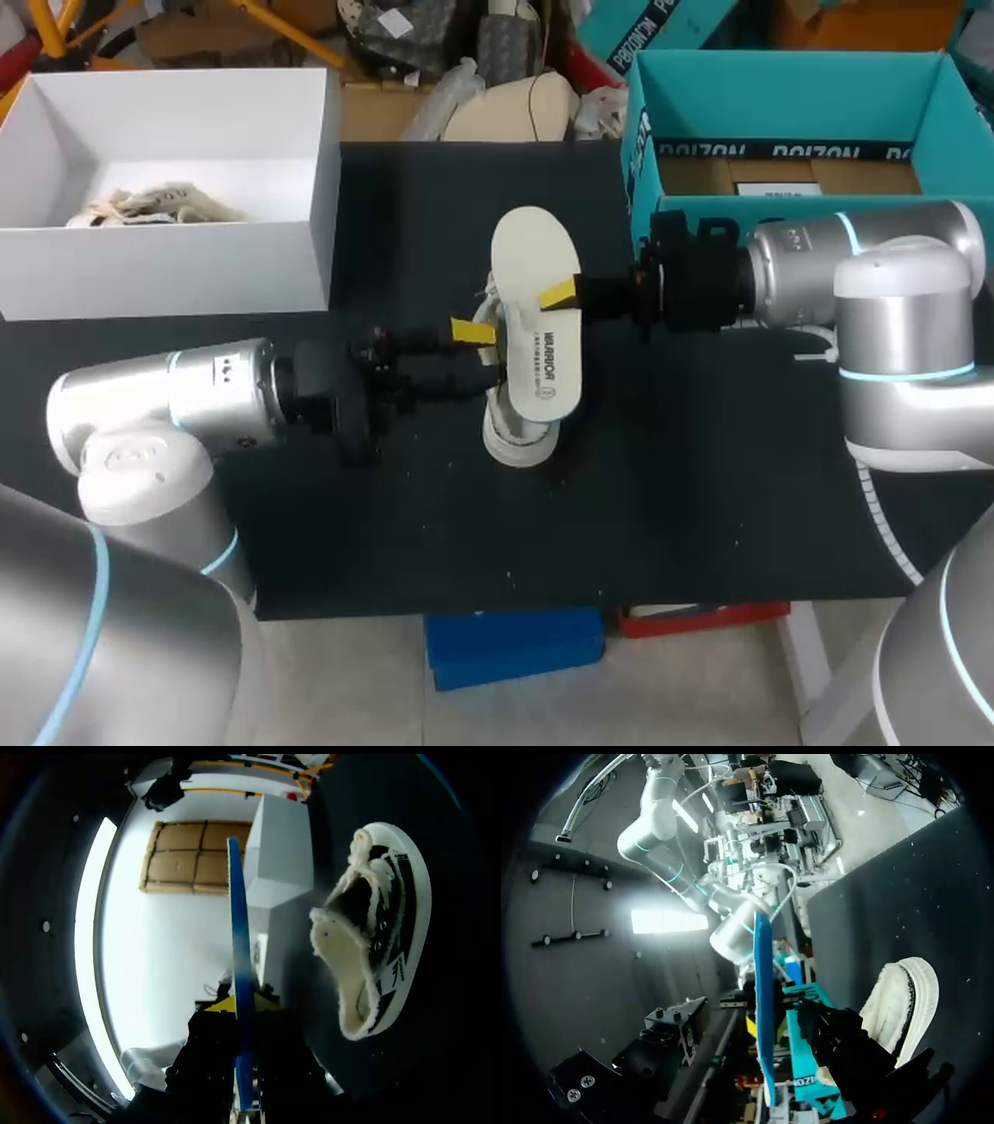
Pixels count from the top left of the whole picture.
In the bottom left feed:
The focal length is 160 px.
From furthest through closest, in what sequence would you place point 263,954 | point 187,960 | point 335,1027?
point 187,960
point 263,954
point 335,1027

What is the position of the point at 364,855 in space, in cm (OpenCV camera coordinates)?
(11.1, -7.6, 11.0)

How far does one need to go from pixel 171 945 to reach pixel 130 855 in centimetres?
119.3

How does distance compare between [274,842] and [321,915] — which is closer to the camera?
[321,915]

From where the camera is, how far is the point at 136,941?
1424mm

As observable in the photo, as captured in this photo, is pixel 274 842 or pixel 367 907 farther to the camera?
pixel 274 842

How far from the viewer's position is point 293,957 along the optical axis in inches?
17.52

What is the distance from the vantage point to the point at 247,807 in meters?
1.474

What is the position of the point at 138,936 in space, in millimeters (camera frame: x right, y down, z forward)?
(-1124, 4, 1428)

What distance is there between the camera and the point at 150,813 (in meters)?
1.347

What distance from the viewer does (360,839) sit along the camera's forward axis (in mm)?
112

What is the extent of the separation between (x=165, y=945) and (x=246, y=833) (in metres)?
1.380

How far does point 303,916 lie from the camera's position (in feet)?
1.346

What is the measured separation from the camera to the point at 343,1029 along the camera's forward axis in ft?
0.484

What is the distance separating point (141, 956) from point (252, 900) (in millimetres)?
1439

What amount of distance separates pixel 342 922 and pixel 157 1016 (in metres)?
1.955

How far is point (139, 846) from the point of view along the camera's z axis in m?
1.368
